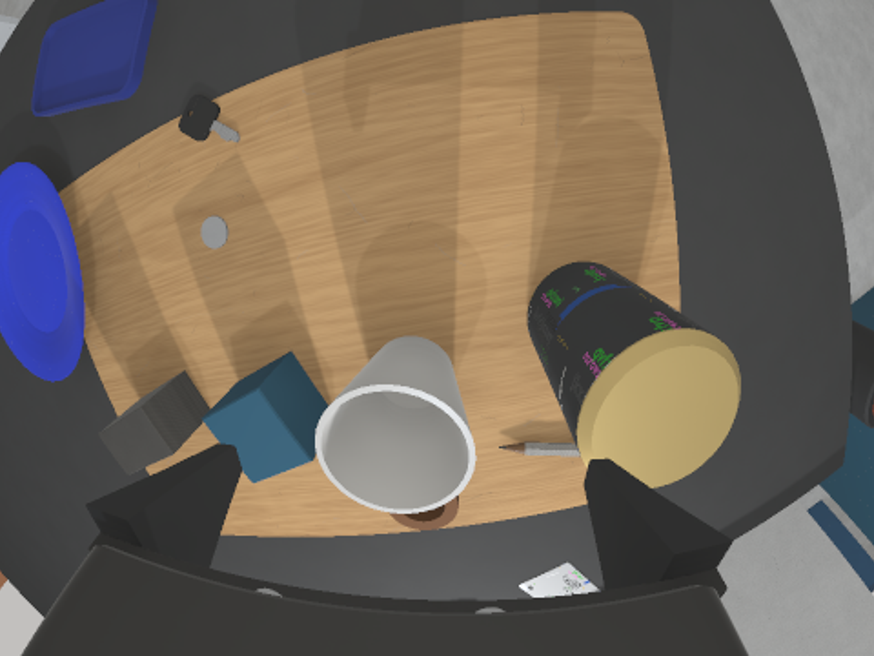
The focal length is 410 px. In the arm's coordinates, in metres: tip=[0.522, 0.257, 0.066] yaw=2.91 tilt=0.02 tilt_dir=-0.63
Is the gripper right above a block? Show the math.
Block: pixel (270, 418)
Going straight down, the gripper lands at: (435, 308)
Offset right in the picture ≈ -0.088 m
Offset up in the picture ≈ -0.049 m
Picture right, in the arm's axes = (cos(yaw), sin(yaw)) = (cos(2.91), sin(2.91)) = (-0.973, 0.230)
Picture up, in the arm's axes = (-sin(yaw), cos(yaw)) = (-0.230, -0.973)
Move = offset right · picture right + offset up · picture up = -0.088 · (-0.973, 0.230) + (-0.049) · (-0.230, -0.973) = (0.097, 0.027) m
Target = tip + move = (0.522, 0.257) + (0.097, 0.027) = (0.619, 0.284) m
Length of the move = √(0.097² + 0.027²) = 0.101 m
Lined up (within 0.02 m)? 0.101 ≥ 0.02, so no
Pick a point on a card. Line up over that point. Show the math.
Card: pixel (559, 584)
Going straight down, the gripper lands at: (435, 308)
Offset right in the picture ≈ 0.118 m
Offset up in the picture ≈ -0.266 m
Picture right, in the arm's axes = (cos(yaw), sin(yaw)) = (cos(2.91), sin(2.91)) = (-0.973, 0.230)
Picture up, in the arm's axes = (-sin(yaw), cos(yaw)) = (-0.230, -0.973)
Move = offset right · picture right + offset up · picture up = 0.118 · (-0.973, 0.230) + (-0.266) · (-0.230, -0.973) = (-0.054, 0.286) m
Target = tip + move = (0.522, 0.257) + (-0.054, 0.286) = (0.468, 0.543) m
Length of the move = √((-0.054)² + 0.286²) = 0.291 m
Lined up already (within 0.02 m)? 0.291 ≥ 0.02, so no
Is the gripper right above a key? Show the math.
Key: pixel (204, 121)
Going straight down, the gripper lands at: (435, 308)
Offset right in the picture ≈ -0.145 m
Offset up in the picture ≈ 0.118 m
Picture right, in the arm's axes = (cos(yaw), sin(yaw)) = (cos(2.91), sin(2.91)) = (-0.973, 0.230)
Picture up, in the arm's axes = (-sin(yaw), cos(yaw)) = (-0.230, -0.973)
Move = offset right · picture right + offset up · picture up = -0.145 · (-0.973, 0.230) + 0.118 · (-0.230, -0.973) = (0.114, -0.148) m
Target = tip + move = (0.522, 0.257) + (0.114, -0.148) = (0.636, 0.109) m
Length of the move = √(0.114² + (-0.148)²) = 0.187 m
Lined up (within 0.02 m)? 0.187 ≥ 0.02, so no
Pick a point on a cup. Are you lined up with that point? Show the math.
Cup: pixel (399, 430)
Going straight down, the gripper lands at: (435, 308)
Offset right in the picture ≈ -0.020 m
Offset up in the picture ≈ -0.068 m
Picture right, in the arm's axes = (cos(yaw), sin(yaw)) = (cos(2.91), sin(2.91)) = (-0.973, 0.230)
Picture up, in the arm's axes = (-sin(yaw), cos(yaw)) = (-0.230, -0.973)
Move = offset right · picture right + offset up · picture up = -0.020 · (-0.973, 0.230) + (-0.068) · (-0.230, -0.973) = (0.035, 0.062) m
Target = tip + move = (0.522, 0.257) + (0.035, 0.062) = (0.557, 0.319) m
Length of the move = √(0.035² + 0.062²) = 0.071 m
Lined up (within 0.02 m)? 0.071 ≥ 0.02, so no
